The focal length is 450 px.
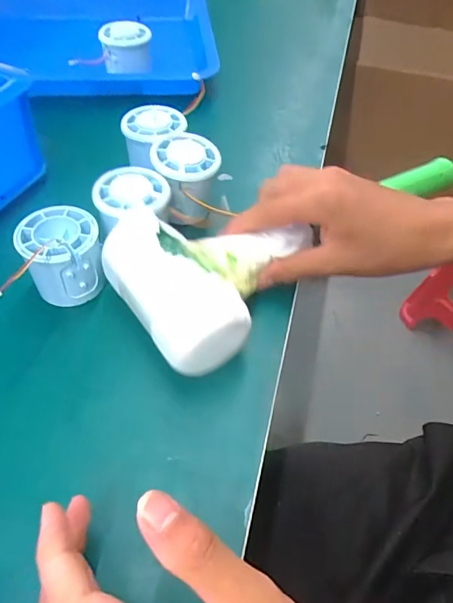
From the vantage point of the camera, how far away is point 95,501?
9.96 inches

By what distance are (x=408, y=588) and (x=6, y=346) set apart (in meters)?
0.353

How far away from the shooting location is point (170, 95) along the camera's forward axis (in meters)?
0.523

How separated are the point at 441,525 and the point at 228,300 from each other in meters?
0.264

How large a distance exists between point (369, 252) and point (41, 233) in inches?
9.01

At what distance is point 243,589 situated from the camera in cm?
17.4

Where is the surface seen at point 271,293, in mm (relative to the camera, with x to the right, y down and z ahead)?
(34, -6, 333)

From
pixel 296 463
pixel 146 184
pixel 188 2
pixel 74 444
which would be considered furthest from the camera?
pixel 188 2

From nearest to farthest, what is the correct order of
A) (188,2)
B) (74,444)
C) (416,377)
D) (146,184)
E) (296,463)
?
(74,444) < (146,184) < (296,463) < (188,2) < (416,377)

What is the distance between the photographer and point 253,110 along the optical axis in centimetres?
58.9

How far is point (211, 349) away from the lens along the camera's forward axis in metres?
0.290

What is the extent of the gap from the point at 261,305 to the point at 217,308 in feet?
0.168

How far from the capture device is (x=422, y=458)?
41.6 cm

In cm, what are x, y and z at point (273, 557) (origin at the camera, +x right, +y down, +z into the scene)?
(4.3, 23.3, 40.8)

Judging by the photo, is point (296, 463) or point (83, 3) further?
point (83, 3)

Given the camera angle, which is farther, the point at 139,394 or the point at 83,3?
the point at 83,3

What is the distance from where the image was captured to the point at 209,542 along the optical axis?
0.579ft

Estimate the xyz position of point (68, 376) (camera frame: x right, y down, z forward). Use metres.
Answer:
(-0.103, 0.049, 0.293)

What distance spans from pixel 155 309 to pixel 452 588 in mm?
304

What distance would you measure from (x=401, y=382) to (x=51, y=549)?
3.879 ft

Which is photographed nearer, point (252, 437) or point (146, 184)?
point (252, 437)

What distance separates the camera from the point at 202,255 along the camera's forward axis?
311 millimetres

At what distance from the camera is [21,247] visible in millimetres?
302
